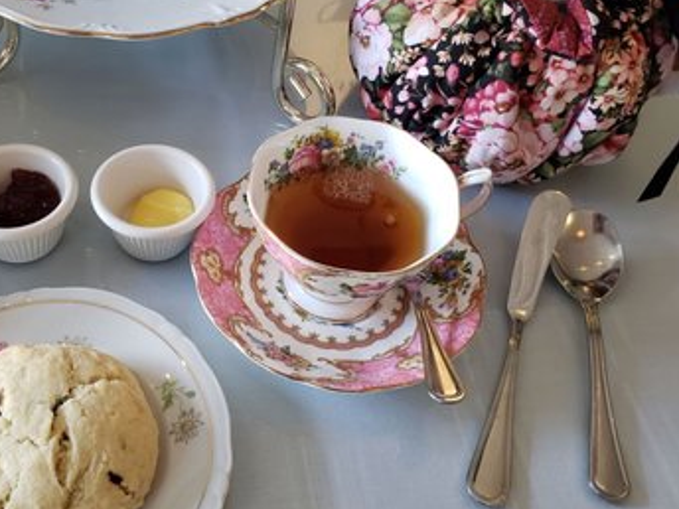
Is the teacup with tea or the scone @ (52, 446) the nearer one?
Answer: Looks like the scone.
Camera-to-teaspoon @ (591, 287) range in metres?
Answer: It's about 0.548 m away.
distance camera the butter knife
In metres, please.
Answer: It's about 0.537 m away.
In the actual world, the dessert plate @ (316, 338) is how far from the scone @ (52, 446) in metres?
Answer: Around 0.135 m, point to point.
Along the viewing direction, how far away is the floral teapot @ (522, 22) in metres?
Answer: Roughly 0.522 m.
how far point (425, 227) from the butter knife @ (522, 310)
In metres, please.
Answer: I'd say 0.067 m.
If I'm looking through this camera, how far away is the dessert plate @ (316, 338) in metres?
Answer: 0.524 m or so.
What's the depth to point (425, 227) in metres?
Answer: Around 0.517 m.
